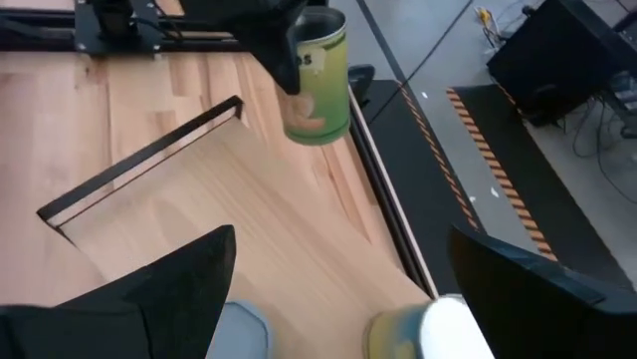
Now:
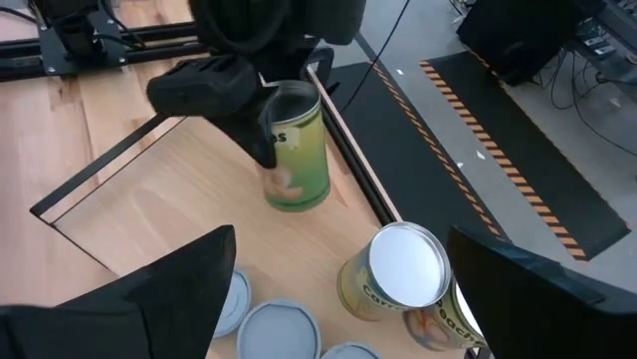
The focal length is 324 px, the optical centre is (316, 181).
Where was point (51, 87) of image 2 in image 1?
[78, 64]
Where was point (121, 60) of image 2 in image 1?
[156, 47]
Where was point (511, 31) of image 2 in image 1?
[543, 72]
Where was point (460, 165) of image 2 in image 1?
[472, 199]
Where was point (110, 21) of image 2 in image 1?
[150, 5]
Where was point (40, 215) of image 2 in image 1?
[47, 220]
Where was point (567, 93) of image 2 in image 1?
[590, 142]
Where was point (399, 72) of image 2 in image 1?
[424, 95]
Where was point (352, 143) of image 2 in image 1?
[382, 171]
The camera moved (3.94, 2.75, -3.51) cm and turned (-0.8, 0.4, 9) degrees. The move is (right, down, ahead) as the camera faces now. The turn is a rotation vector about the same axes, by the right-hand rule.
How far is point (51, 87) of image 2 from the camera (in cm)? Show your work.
In image 1: (78, 64)
Lens distortion: small
With the camera's turn undone = (78, 64) rotated by (0.8, -0.4, -9) degrees = (58, 98)
Shift in y = 98 − 87 = 11 px
Pixels from centre = 98 − 181 = -83 px
Depth = (focal length × move down − pixels from centre × move ahead) ÷ shift = (324 × 2.75 − (-83) × (-3.51)) ÷ 11 = (891 − 291.33) ÷ 11 = 599.67 ÷ 11 = 54.5 cm
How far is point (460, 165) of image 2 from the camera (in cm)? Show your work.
In image 1: (472, 199)
Lens distortion: small
With the camera's turn undone = (472, 199) rotated by (0.8, -0.4, -9) degrees = (470, 170)
Shift in x = 470 − 460 = 10 px
Pixels from centre = 470 − 316 = 154 px
Depth = (focal length × move right − pixels from centre × move ahead) ÷ shift = (324 × 3.94 − 154 × (-3.51)) ÷ 10 = (1276.56 − (-540.54)) ÷ 10 = 1817.1 ÷ 10 = 181.7 cm
